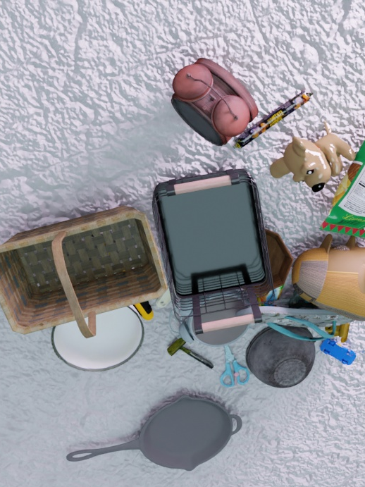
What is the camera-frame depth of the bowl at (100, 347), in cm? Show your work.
Edges: (54, 351), (143, 326)
True size parallel to the image plane ≈ 16.1 cm
Size in pixels = √((143 − 54)² + (351 − 326)²) = 92 px
Focal length ≈ 650 px
Distance = focal length × true size / size in pixels = 650 × 16.1 / 92 = 113.8 cm
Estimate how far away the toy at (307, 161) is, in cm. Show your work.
Edges: (272, 176), (326, 122)
True size parallel to the image plane ≈ 12.5 cm
Size in pixels = √((326 − 272)² + (176 − 122)²) = 76 px
Distance = focal length × true size / size in pixels = 650 × 12.5 / 76 = 106.9 cm
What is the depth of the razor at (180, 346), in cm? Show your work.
Edges: (174, 338), (210, 368)
True size parallel to the image plane ≈ 9.0 cm
Size in pixels = √((210 − 174)² + (368 − 338)²) = 47 px
Distance = focal length × true size / size in pixels = 650 × 9.0 / 47 = 124.5 cm
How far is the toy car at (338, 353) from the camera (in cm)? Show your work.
Edges: (322, 341), (354, 359)
True size parallel to the image plane ≈ 7.8 cm
Size in pixels = √((354 − 322)² + (359 − 341)²) = 37 px
Distance = focal length × true size / size in pixels = 650 × 7.8 / 37 = 137.0 cm
